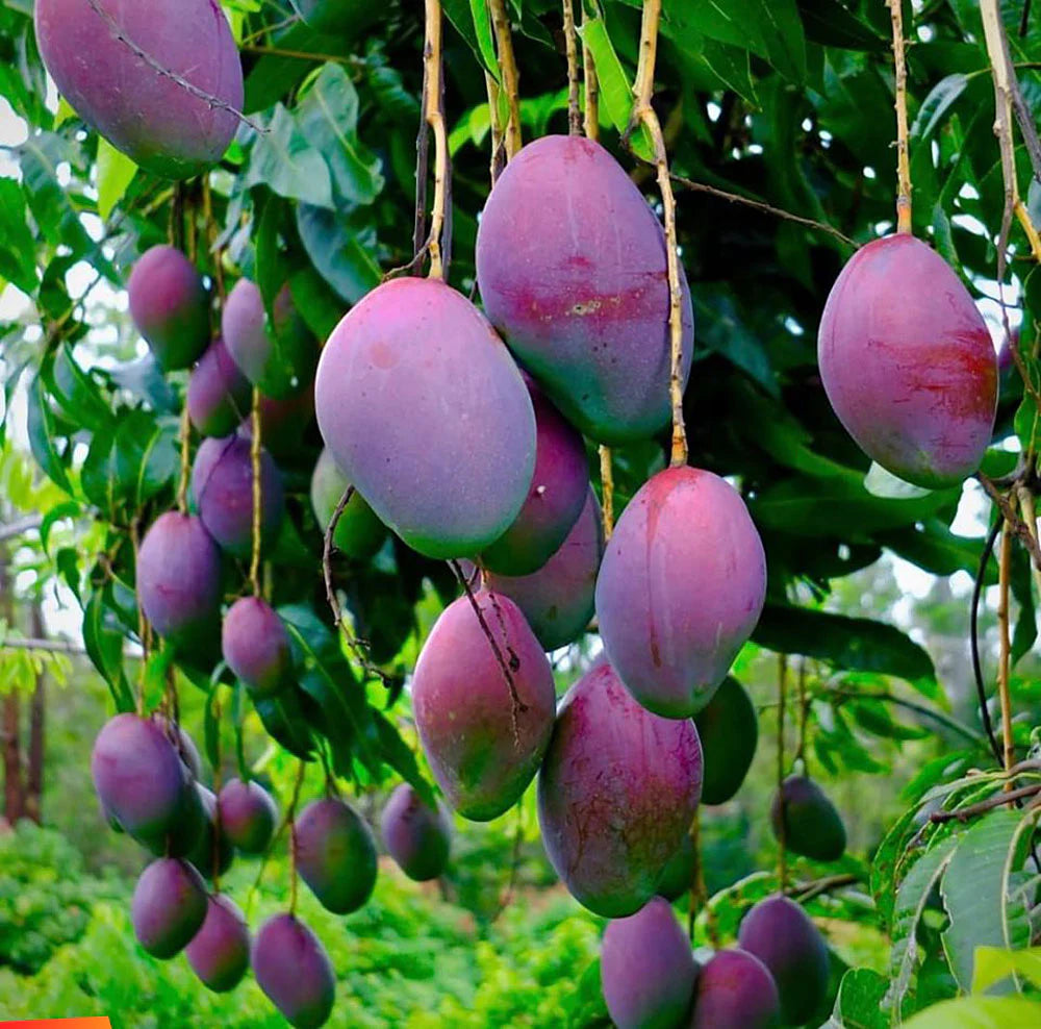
[request] What's the range from the camera to the green leaf at x=843, y=642? Tell me briefly.
[reply] It's 141cm away.
[request] Tell me which of the large purple mango at x=583, y=285 and the thin branch at x=975, y=640 sits nearer to the lens. Tell me briefly.
[reply] the large purple mango
[request] Along the viewing direction, how far away is the fruit stalk at x=1004, y=649? Tell me briefly.
[reply] About 96cm from the camera.
[request] how long is the thing, the large purple mango at x=583, y=285
Tell me briefly.
[reply] around 12cm
